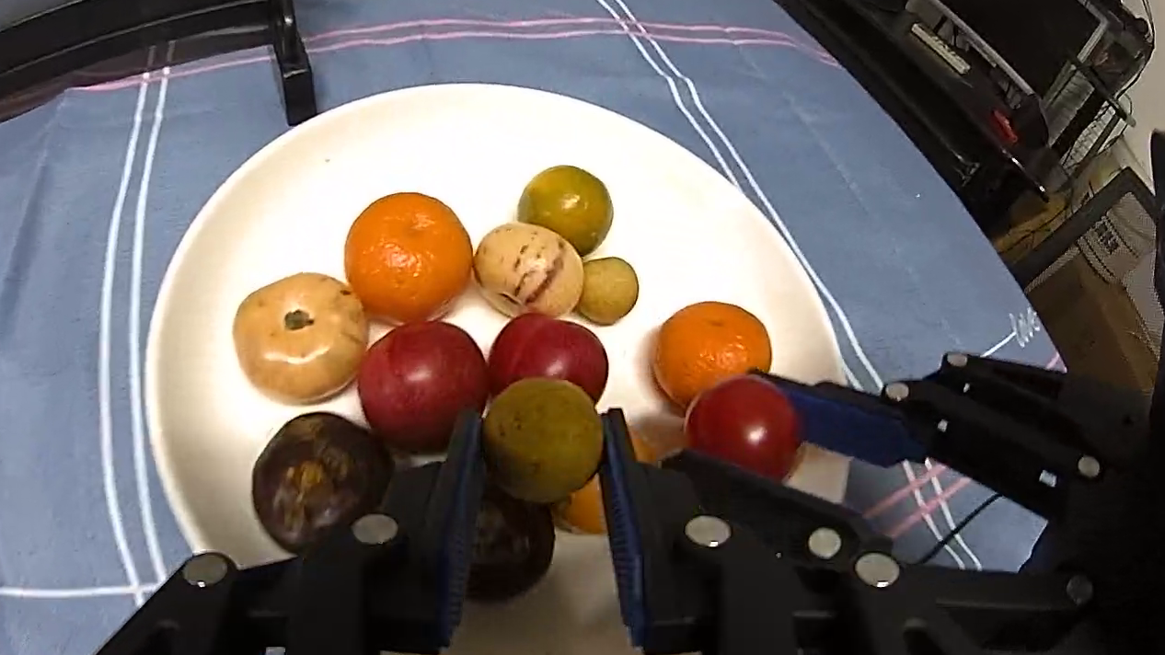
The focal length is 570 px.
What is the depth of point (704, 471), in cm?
12.4
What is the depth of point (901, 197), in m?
0.32
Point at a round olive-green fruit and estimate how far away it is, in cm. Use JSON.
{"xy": [543, 441], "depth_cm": 10.8}
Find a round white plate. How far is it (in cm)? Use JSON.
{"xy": [430, 129], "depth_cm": 24.3}
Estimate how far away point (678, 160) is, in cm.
25.7
